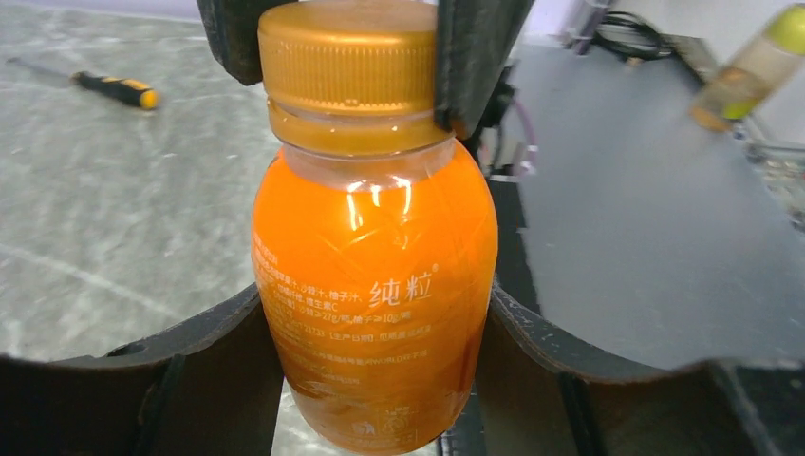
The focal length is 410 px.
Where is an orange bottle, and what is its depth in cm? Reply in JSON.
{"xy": [376, 223], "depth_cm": 7.8}
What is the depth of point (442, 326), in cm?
9.2
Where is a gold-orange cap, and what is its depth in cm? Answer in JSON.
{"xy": [347, 49], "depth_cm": 6.3}
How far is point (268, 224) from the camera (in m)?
0.086
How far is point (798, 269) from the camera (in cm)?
50.2
